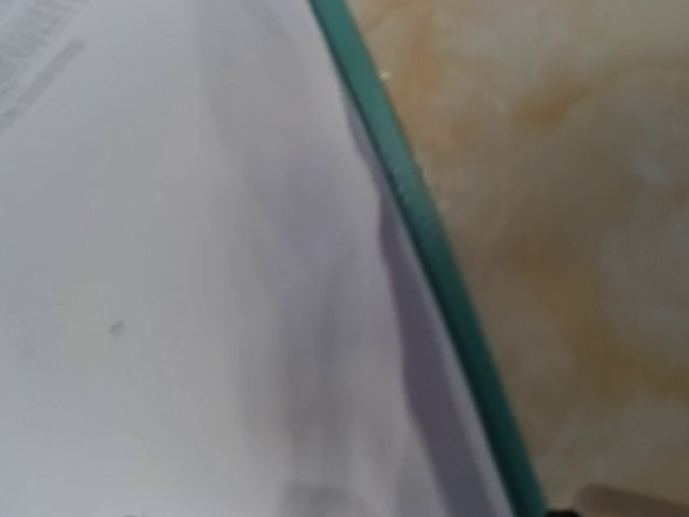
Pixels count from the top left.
Comparing the surface at (43, 240) and the surface at (216, 312), the smaller distance from the camera belongs to the surface at (216, 312).
From the viewpoint of this photo, the surface at (88, 149) is 165 mm away.
In this image, the depth of the surface at (526, 299) is roughly 114 mm.
Of the pair the surface at (363, 274) and the surface at (82, 340), the one farther out is the surface at (82, 340).
From the lens, the surface at (138, 177) is about 157 mm away.
